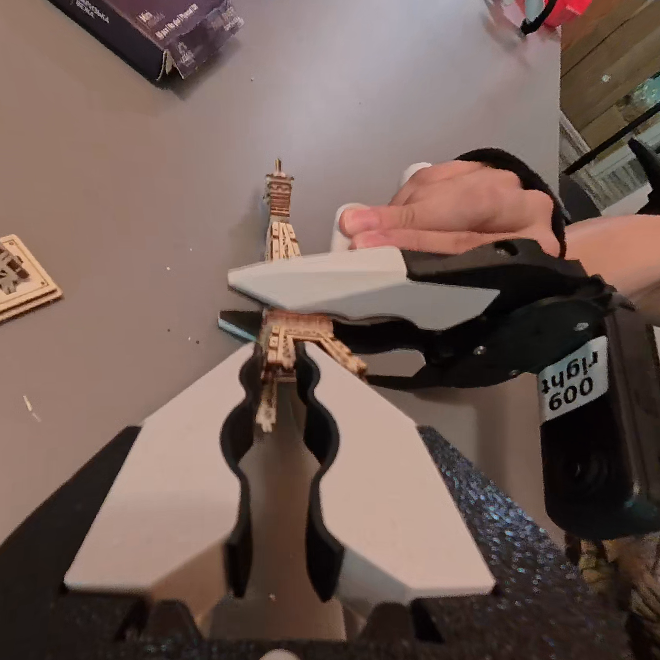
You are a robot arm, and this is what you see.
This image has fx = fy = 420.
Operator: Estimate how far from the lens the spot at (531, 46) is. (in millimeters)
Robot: 974 mm
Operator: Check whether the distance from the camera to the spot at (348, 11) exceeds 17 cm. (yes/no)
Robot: Yes
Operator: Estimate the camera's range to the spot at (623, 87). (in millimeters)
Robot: 4722 mm
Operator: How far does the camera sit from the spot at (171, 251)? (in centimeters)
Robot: 18.3 cm
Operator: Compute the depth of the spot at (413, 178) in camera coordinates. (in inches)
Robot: 8.8 in
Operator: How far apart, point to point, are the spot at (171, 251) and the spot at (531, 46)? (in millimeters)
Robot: 1043 mm
